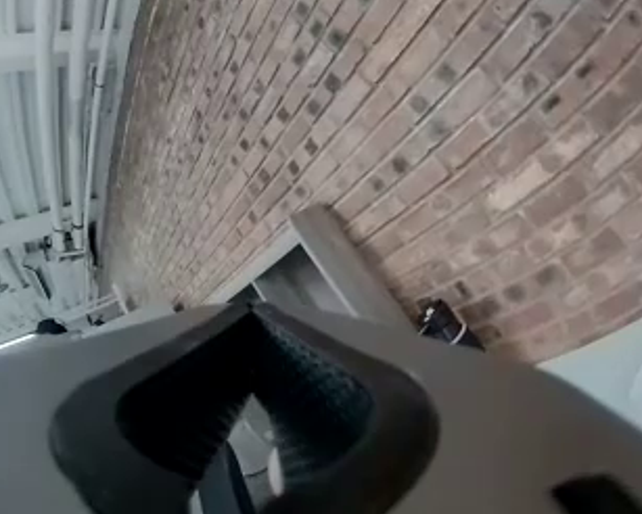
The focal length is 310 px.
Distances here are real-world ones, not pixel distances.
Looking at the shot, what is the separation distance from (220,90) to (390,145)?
1.877ft

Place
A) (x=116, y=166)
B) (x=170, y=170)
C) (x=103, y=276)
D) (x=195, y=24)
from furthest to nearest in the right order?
(x=103, y=276)
(x=116, y=166)
(x=170, y=170)
(x=195, y=24)

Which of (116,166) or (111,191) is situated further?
(111,191)

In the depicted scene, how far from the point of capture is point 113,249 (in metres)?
2.457

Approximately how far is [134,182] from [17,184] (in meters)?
1.326

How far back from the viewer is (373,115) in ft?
2.005

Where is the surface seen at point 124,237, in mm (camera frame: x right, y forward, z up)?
(-1422, 2079, 75)

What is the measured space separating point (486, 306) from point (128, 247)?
223.4cm

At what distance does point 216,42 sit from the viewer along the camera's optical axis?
0.766m

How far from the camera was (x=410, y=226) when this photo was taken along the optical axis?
2.237ft

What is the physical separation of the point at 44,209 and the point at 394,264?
3.096 metres

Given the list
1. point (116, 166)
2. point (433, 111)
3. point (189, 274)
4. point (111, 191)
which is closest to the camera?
point (433, 111)

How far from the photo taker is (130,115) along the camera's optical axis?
4.366 ft

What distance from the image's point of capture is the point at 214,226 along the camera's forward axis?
1175 mm

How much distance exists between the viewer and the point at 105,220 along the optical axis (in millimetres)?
2359

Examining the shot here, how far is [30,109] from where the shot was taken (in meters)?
1.294

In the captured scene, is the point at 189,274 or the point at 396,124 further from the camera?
the point at 189,274

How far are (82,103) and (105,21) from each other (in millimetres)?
487

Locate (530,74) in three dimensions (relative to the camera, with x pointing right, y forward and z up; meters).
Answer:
(0.349, 0.422, 0.258)

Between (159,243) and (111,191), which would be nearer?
(159,243)

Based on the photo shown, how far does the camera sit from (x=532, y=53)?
40.3 centimetres

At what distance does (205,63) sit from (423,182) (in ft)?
2.484

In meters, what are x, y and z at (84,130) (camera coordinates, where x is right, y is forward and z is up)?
(-1.315, 1.361, 0.637)
